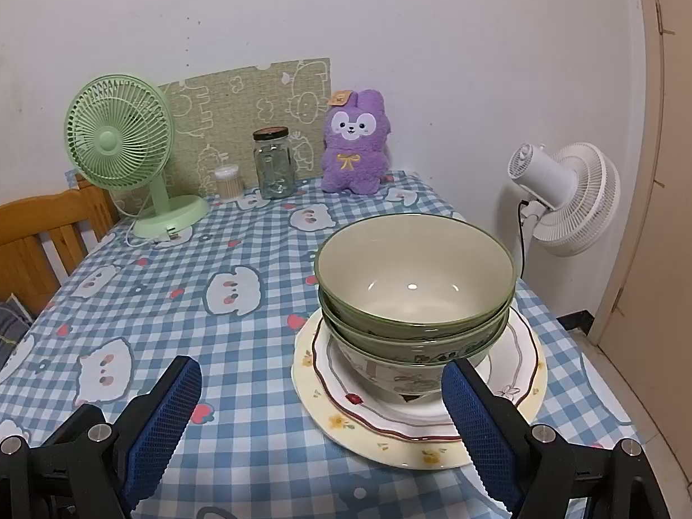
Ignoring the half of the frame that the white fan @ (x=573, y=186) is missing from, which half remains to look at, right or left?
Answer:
right
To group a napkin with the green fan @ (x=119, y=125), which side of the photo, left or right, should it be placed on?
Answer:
left
